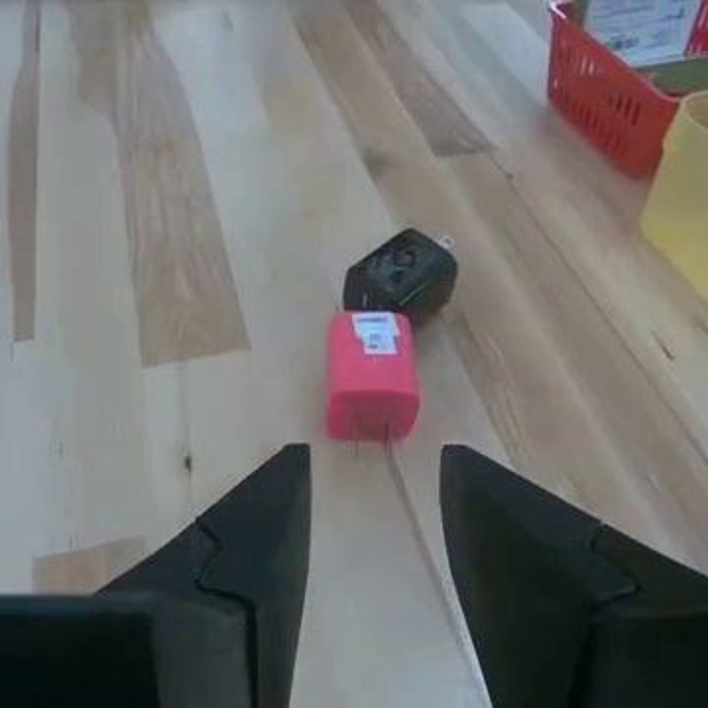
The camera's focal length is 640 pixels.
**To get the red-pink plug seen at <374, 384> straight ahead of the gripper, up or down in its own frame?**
It's down in the gripper's frame.

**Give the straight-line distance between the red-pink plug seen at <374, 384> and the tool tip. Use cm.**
Around 11.8cm, I'd say.

